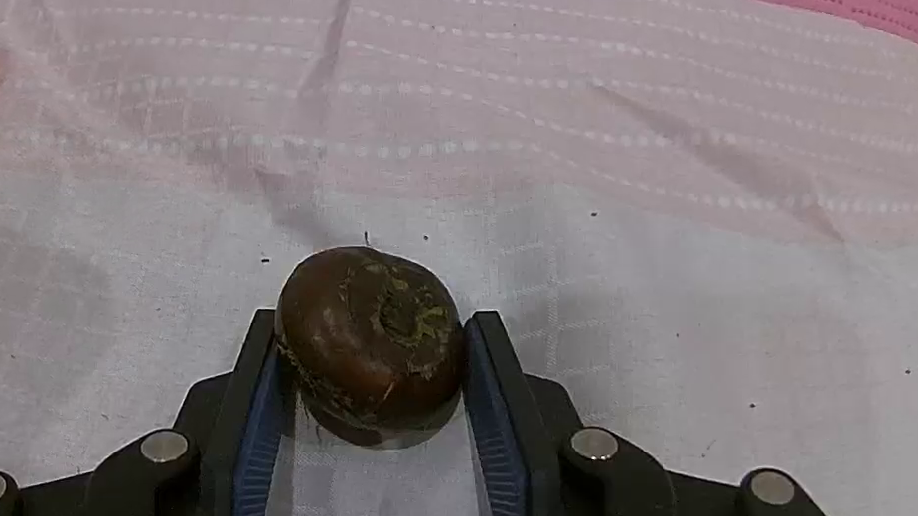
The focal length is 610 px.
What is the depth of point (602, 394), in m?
0.114
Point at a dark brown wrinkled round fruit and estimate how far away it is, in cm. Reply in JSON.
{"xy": [368, 323], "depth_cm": 10.0}
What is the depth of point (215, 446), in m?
0.077
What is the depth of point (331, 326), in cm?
9.9
